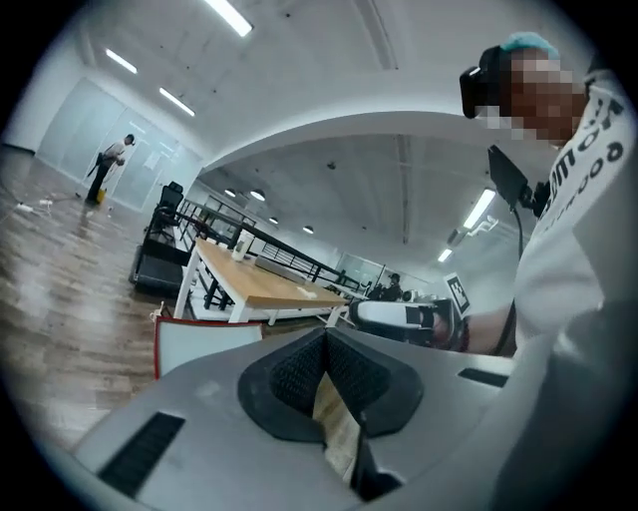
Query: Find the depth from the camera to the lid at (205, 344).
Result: 0.34 meters
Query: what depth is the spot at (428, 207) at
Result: 3.27 meters
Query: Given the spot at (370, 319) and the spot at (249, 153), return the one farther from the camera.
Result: the spot at (249, 153)
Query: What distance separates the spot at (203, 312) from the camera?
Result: 1.14 meters
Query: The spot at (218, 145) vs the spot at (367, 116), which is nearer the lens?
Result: the spot at (367, 116)
